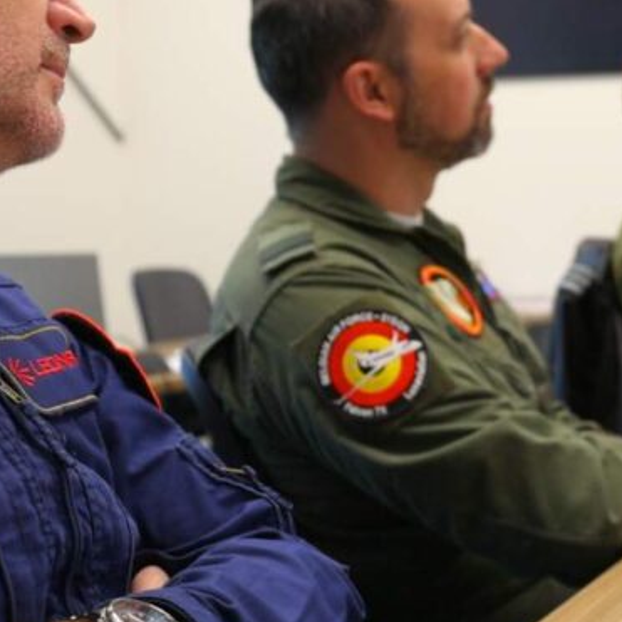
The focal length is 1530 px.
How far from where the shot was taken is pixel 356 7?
6.61 feet

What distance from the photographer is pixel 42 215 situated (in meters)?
5.14

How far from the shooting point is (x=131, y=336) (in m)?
5.66

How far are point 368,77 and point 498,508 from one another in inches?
25.1

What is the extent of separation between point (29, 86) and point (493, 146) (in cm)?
441

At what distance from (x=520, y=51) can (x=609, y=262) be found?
102 inches

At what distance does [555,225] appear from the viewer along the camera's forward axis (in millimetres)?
5389

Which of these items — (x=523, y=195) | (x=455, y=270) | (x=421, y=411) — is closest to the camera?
(x=421, y=411)

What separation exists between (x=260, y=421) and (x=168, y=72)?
13.8 feet

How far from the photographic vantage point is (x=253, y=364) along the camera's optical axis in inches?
67.6

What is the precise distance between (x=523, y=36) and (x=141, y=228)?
1.61 metres

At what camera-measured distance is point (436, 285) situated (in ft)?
6.29

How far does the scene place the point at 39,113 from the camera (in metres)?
1.13

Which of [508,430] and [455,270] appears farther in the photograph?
[455,270]

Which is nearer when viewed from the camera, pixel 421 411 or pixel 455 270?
pixel 421 411

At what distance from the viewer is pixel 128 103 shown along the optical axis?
5827 mm

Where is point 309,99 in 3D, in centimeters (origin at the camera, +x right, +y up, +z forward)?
(0, 28, 202)

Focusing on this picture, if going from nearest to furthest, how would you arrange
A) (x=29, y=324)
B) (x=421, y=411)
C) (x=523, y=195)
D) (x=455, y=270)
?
1. (x=29, y=324)
2. (x=421, y=411)
3. (x=455, y=270)
4. (x=523, y=195)

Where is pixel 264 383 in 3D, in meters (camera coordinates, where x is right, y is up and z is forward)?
(-0.05, -0.08, 1.71)

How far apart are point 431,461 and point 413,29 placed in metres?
0.67

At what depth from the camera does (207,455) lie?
133 centimetres

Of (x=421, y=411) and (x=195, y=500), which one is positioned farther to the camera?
(x=421, y=411)

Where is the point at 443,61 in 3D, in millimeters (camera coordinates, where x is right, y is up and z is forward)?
(178, 335, 2039)
